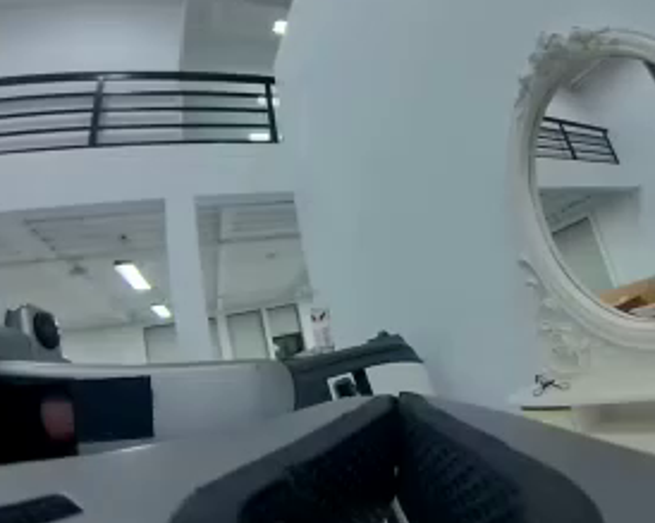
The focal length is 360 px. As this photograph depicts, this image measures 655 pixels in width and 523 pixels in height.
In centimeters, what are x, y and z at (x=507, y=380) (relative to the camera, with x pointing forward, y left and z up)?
(98.5, -52.7, -37.3)

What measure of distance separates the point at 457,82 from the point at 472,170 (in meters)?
0.29

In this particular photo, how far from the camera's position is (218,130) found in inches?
125.66

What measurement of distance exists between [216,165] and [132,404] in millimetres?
3012

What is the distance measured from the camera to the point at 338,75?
1.84 metres

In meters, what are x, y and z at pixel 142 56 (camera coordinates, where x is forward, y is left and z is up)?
(3.426, 2.074, 2.125)

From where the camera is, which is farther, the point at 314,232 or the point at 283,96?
the point at 283,96

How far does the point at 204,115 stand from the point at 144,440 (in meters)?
3.57

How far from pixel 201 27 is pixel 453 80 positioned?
419.7 cm

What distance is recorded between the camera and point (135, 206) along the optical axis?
267.4cm

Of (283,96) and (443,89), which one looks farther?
(283,96)

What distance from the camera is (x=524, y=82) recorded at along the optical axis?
712 mm

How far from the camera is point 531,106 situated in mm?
726

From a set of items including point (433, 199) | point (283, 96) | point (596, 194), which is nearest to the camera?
point (596, 194)

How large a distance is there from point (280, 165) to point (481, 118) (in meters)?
2.31

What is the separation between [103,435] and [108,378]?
0.02 m

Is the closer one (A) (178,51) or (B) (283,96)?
(B) (283,96)

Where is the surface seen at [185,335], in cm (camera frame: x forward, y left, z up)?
(246.7, 97.3, -51.0)

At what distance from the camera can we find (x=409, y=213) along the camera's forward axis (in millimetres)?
1351

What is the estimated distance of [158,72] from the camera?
3.17 m

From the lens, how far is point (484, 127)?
911 mm

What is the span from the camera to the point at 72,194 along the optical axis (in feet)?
8.21

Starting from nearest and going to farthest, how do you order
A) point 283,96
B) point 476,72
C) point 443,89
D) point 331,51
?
point 476,72
point 443,89
point 331,51
point 283,96
